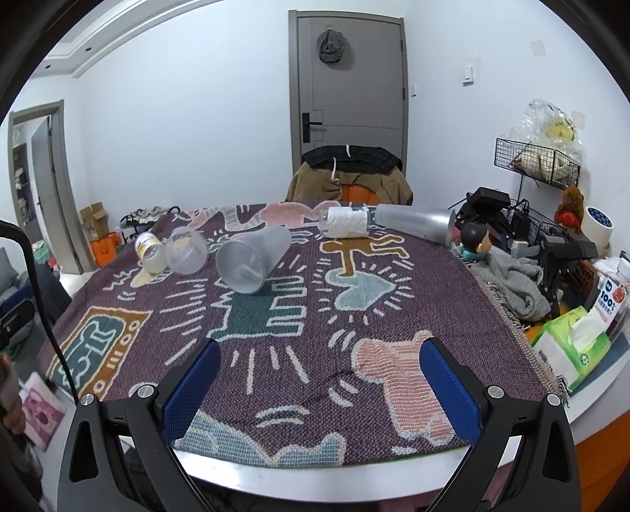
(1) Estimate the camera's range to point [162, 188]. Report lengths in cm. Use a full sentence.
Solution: Point [162, 188] sits 172.0 cm from the camera.
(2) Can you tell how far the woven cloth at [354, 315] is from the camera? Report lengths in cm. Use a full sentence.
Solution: The camera sees the woven cloth at [354, 315] at a depth of 30.9 cm.
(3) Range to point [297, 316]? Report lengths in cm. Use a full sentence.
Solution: From the lens, point [297, 316] is about 31.6 cm away.
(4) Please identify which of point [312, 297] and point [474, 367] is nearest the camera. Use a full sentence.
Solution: Between point [312, 297] and point [474, 367], the one more in the foreground is point [474, 367].
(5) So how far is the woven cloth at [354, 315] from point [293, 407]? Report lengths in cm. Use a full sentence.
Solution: The estimated distance from point [293, 407] to the woven cloth at [354, 315] is 14.6 cm.
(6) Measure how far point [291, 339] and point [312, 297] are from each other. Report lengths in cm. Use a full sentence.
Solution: The straight-line distance between point [291, 339] and point [312, 297] is 8.6 cm.
